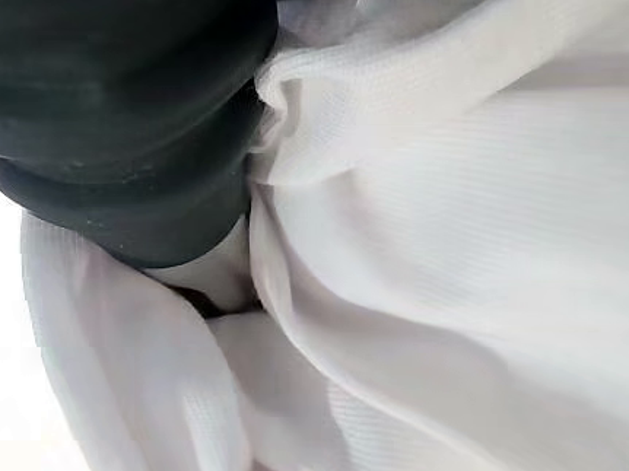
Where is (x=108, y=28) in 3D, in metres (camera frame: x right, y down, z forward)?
(-0.022, -0.022, 0.049)

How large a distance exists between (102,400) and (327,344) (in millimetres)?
38

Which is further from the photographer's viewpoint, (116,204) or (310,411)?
(310,411)

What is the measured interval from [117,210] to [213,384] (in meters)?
0.035

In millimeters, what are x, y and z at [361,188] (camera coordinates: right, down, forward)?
(8, -8, 75)

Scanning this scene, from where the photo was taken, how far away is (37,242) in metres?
0.075

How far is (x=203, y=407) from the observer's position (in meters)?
0.077

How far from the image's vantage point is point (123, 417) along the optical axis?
2.95 inches

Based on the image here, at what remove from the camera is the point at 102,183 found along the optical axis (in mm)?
63

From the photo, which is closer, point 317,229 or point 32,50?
point 32,50

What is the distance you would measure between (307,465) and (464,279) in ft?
0.141

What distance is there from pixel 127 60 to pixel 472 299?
0.058m

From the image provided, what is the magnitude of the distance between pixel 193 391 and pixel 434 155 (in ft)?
0.182

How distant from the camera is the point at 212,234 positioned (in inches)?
3.06

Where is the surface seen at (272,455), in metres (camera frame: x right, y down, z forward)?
(-0.008, 0.040, 0.081)

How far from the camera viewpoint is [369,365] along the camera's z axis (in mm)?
77

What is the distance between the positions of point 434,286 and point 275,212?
32mm

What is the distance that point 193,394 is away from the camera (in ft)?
0.254

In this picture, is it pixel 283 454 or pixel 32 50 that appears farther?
pixel 283 454

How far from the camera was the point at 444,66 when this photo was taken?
2.41 inches

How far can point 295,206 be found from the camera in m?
0.082
